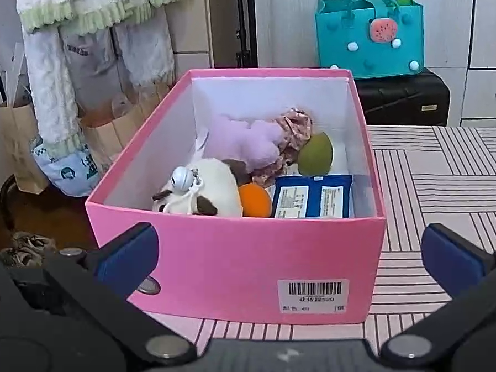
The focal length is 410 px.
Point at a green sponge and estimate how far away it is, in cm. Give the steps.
Location: (315, 157)
Endpoints: (299, 154), (332, 154)
Size in the image = 332 - 299 = 33 px
Actual size ≈ 3.7 cm
Depth = focal length * actual size / size in the image = 410 * 3.7 / 33 = 46.0 cm
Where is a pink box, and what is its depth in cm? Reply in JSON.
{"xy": [220, 267], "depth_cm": 25.6}
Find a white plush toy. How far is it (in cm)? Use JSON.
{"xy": [201, 187], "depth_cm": 30.4}
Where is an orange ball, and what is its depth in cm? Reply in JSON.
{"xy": [254, 198], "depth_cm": 37.1}
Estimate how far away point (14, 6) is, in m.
1.19
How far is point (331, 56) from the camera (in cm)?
104.3
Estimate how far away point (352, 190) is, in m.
0.41
